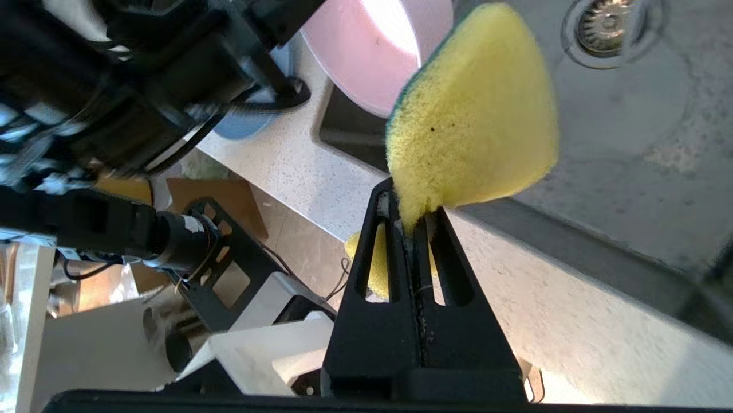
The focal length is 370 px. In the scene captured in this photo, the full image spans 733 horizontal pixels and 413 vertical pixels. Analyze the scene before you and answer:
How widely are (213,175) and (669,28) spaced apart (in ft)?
5.97

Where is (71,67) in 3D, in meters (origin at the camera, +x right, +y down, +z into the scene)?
(-0.173, -0.081, 0.215)

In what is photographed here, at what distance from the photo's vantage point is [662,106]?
18.37 inches

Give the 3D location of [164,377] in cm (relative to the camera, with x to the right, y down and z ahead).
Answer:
(-89.3, 75.4, 161.7)

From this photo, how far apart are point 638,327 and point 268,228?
162.5 cm

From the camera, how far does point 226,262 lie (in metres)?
0.60

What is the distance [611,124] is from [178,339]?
5.919 feet

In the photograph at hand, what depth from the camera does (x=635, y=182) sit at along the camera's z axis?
486 mm

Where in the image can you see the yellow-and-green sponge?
(475, 115)

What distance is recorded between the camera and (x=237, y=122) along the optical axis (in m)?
0.55

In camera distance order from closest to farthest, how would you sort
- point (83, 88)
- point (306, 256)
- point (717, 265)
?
point (83, 88)
point (717, 265)
point (306, 256)

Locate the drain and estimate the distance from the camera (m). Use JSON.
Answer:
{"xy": [607, 28], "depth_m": 0.490}

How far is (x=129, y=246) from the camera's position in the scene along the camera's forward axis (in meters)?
0.47

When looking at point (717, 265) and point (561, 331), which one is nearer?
point (561, 331)

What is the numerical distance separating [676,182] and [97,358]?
1.96m

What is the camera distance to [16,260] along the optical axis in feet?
3.82

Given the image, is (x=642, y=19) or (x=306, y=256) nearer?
(x=642, y=19)

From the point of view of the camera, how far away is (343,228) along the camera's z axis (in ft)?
1.55

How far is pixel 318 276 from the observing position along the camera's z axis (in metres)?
1.61
